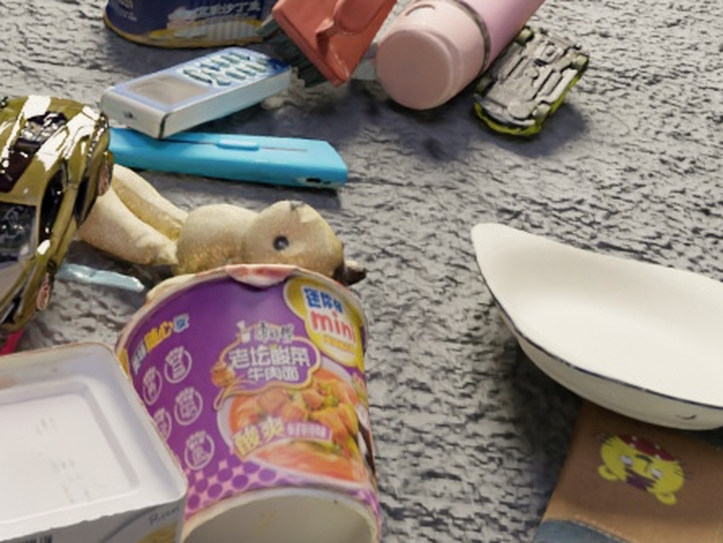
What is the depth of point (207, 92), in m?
0.859
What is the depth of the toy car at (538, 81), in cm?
96.4
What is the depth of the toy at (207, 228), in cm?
73.4
